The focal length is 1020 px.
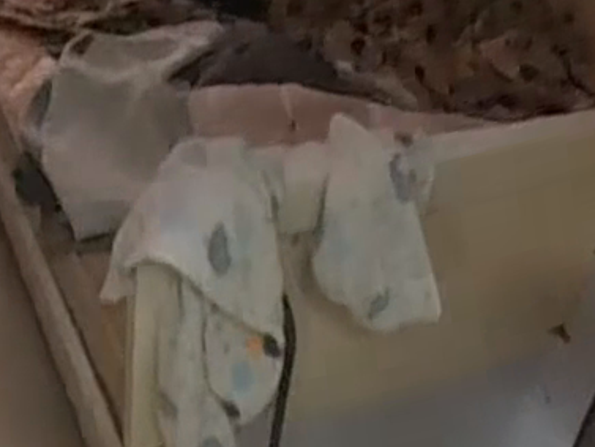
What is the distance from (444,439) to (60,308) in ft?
2.334

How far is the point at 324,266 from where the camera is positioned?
3.656 ft

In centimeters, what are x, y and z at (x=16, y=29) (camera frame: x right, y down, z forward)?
(-63.2, -43.6, 231.0)

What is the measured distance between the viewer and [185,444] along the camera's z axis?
47.20 inches

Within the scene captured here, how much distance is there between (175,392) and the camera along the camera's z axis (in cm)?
116.2

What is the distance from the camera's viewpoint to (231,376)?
1139 mm

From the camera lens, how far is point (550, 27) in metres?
2.371

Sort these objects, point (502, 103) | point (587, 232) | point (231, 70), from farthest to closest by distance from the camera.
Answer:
point (502, 103) > point (231, 70) > point (587, 232)

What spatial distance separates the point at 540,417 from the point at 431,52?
927 millimetres

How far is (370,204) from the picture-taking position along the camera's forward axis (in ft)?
3.519

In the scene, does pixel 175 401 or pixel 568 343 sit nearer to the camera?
pixel 175 401

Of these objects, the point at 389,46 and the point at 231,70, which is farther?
the point at 389,46

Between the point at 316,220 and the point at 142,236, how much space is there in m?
0.186

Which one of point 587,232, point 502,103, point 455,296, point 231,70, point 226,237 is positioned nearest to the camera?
point 226,237

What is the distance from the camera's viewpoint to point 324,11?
7.786ft

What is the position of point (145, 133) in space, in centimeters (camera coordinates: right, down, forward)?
(-27.1, -16.1, 183.5)

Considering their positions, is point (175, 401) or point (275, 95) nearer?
point (175, 401)

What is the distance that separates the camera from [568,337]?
1565mm

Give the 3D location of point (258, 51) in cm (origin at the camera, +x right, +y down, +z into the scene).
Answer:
(-7.6, -33.0, 198.4)

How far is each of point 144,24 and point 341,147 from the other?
4.434ft

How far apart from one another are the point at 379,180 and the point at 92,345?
84.0 centimetres

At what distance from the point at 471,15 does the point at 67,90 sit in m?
0.967

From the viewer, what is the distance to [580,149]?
4.650ft
